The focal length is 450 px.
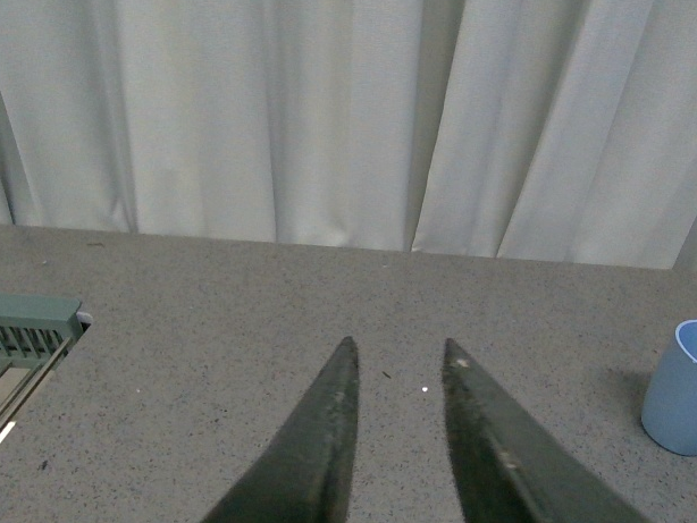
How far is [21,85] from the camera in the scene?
1.841 feet

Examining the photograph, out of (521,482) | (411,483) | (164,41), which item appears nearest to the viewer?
(521,482)

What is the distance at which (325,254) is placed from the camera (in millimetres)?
650

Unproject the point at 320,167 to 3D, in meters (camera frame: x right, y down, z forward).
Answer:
(-0.037, -0.126, 0.607)

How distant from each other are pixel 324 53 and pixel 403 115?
117 mm

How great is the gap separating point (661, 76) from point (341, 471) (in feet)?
2.08

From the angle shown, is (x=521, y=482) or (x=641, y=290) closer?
(x=521, y=482)

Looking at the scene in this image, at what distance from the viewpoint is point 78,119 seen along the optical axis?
1.941 ft

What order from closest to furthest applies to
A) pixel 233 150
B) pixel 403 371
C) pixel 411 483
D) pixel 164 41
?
pixel 411 483
pixel 403 371
pixel 164 41
pixel 233 150

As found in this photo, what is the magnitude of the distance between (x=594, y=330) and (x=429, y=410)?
25.5 centimetres

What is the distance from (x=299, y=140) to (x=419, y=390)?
34.7 cm

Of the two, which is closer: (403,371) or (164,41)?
(403,371)

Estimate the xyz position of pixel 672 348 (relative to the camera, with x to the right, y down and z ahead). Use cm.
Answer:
(27.6, 7.4, 37.8)

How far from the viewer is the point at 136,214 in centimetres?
66.2

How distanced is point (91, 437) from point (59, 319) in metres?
0.18

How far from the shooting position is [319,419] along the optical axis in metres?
0.07

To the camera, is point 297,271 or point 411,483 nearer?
point 411,483

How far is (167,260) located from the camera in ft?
2.03

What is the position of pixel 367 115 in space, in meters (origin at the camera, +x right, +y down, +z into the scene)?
(0.023, -0.180, 0.559)

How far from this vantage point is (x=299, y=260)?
63.5cm

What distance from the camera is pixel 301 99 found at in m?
0.56

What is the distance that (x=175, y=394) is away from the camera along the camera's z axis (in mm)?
425

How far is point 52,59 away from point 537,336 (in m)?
0.67
